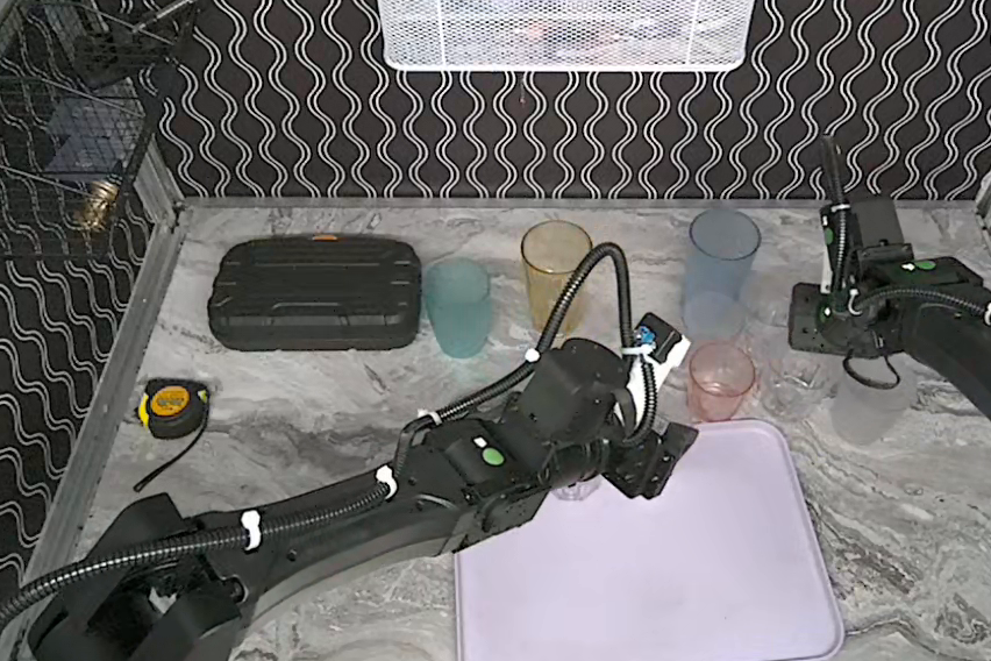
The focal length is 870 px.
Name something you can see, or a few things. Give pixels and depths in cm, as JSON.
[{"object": "white wire mesh basket", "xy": [599, 12], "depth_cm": 62.2}, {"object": "black plastic tool case", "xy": [271, 293], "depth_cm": 104.0}]
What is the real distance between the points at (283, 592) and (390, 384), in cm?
57.0
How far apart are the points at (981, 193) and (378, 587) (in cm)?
98.6
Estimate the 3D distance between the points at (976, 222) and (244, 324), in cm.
99.8
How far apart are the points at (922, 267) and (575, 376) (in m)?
0.307
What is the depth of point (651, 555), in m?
0.901
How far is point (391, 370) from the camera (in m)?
1.051
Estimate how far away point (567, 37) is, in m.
0.906
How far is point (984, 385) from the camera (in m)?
0.591
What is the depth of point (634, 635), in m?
0.858
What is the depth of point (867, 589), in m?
0.892
